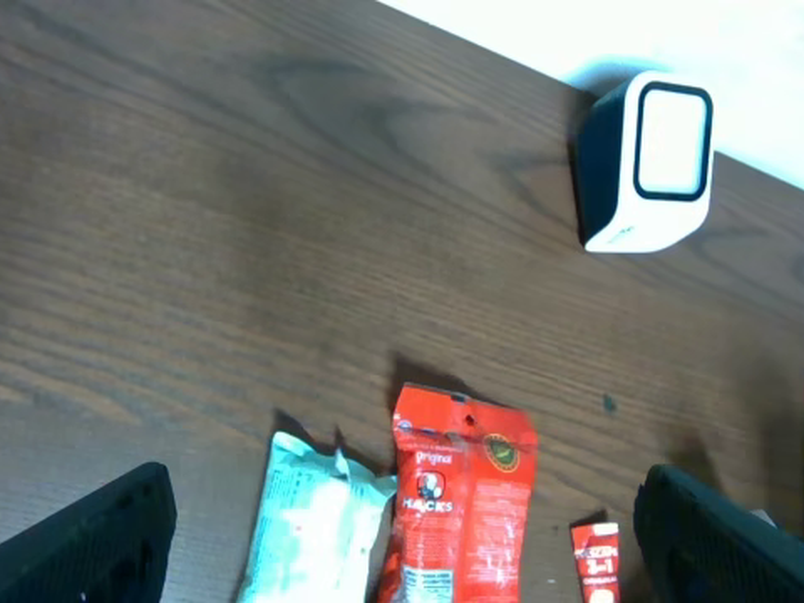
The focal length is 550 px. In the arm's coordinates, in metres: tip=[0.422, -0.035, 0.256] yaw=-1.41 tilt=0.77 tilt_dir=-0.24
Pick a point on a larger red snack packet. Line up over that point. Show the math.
Larger red snack packet: pixel (466, 438)
Where the gripper would land: (248, 452)
Offset right in the image ≈ 0.134 m
Offset up in the image ≈ 0.010 m
Image right, in the arm's axes = (cos(yaw), sin(yaw)) = (cos(-1.41), sin(-1.41)) = (0.160, -0.987)
Image up, in the arm's axes = (-sin(yaw), cos(yaw)) = (0.987, 0.160)
Move = offset right × image right + offset up × image up = 0.134 × (0.160, -0.987) + 0.010 × (0.987, 0.160) = (0.031, -0.131) m
Target = tip + move = (0.422, -0.035) + (0.031, -0.131) = (0.453, -0.166) m
Distance to move = √(0.031² + (-0.131)²) = 0.135 m
Lined up to begin with (within 0.02 m)? 0.135 ≥ 0.02, so no
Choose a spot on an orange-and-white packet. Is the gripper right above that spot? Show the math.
Orange-and-white packet: pixel (595, 538)
Where the gripper would land: (248, 452)
Offset right in the image ≈ 0.253 m
Offset up in the image ≈ -0.062 m
Image right, in the arm's axes = (cos(yaw), sin(yaw)) = (cos(-1.41), sin(-1.41)) = (0.160, -0.987)
Image up, in the arm's axes = (-sin(yaw), cos(yaw)) = (0.987, 0.160)
Move = offset right × image right + offset up × image up = 0.253 × (0.160, -0.987) + (-0.062) × (0.987, 0.160) = (-0.021, -0.260) m
Target = tip + move = (0.422, -0.035) + (-0.021, -0.260) = (0.401, -0.295) m
Distance to move = √((-0.021)² + (-0.260)²) = 0.261 m
Lined up (within 0.02 m)? 0.261 ≥ 0.02, so no
